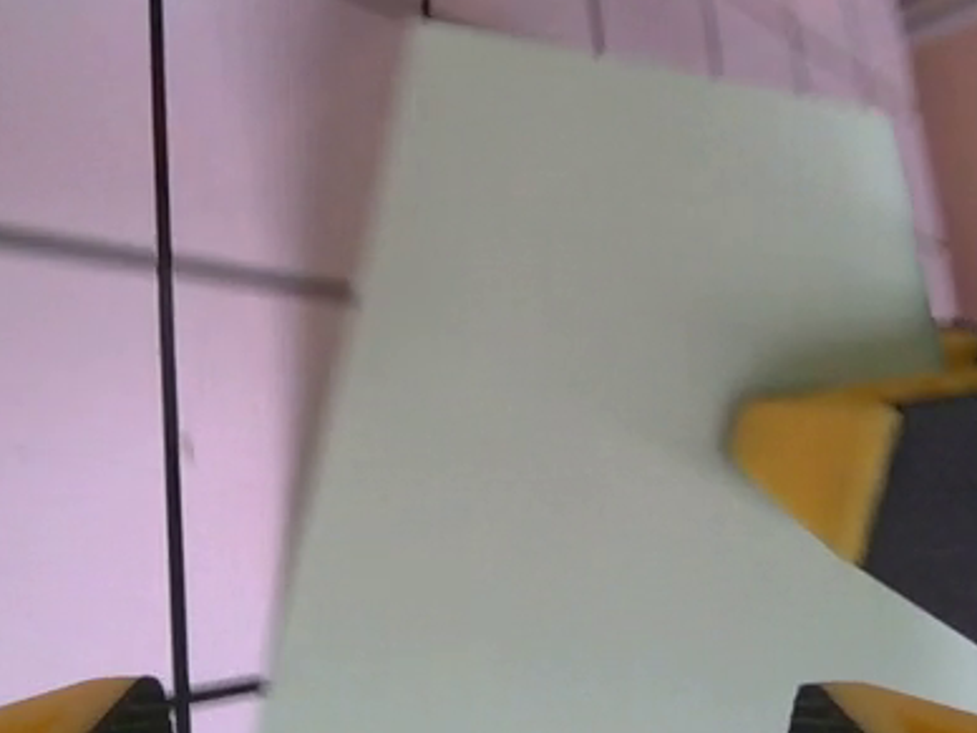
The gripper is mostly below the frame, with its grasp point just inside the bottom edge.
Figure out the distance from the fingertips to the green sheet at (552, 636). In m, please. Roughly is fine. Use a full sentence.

The Euclidean distance from the gripper fingertips to the green sheet is 0.14 m.

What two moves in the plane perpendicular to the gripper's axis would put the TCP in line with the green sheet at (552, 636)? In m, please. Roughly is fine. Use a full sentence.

The sideways and vertical offset from the gripper's axis to the green sheet at (552, 636) is 0.02 m to the right and 0.09 m down.

